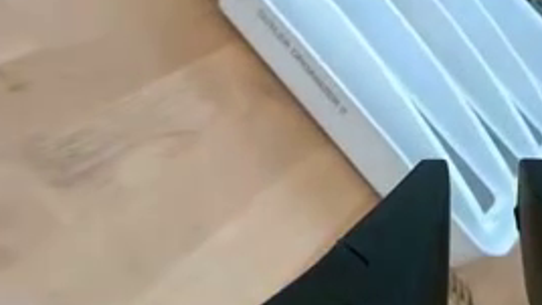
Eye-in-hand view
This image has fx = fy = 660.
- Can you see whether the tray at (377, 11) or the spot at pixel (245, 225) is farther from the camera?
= tray at (377, 11)
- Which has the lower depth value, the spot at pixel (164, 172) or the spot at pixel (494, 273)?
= spot at pixel (164, 172)
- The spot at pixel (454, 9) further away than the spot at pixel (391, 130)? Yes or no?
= Yes
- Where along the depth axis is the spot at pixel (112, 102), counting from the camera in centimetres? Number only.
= 39.6
